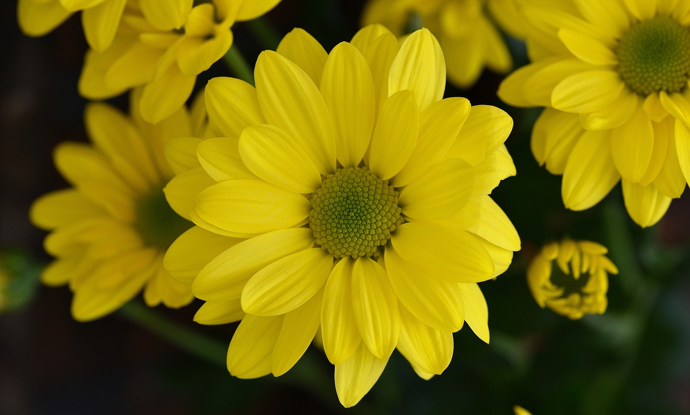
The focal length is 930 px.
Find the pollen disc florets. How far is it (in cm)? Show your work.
Position in the image: (354, 212)
Opposite edges: (317, 243), (388, 183)
Apparent size = sqrt((388 - 317)^2 + (243 - 183)^2) = 93 px
True size ≈ 1.6 cm
Depth = focal length * true size / apparent size = 930 * 1.6 / 93 = 16.0 cm
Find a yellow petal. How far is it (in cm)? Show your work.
Position in the image: (349, 101)
Opposite edges: (344, 42), (354, 165)
Apparent size = sqrt((354 - 344)^2 + (165 - 42)^2) = 123 px
True size ≈ 2.1 cm
Depth = focal length * true size / apparent size = 930 * 2.1 / 123 = 15.9 cm
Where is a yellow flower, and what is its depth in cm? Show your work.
Position in the image: (344, 210)
Opposite edges: (283, 373), (396, 39)
Apparent size = sqrt((396 - 283)^2 + (373 - 39)^2) = 353 px
True size ≈ 6.0 cm
Depth = focal length * true size / apparent size = 930 * 6.0 / 353 = 15.8 cm
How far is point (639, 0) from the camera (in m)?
0.169
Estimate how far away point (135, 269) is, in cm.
19.1
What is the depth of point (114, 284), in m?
0.188
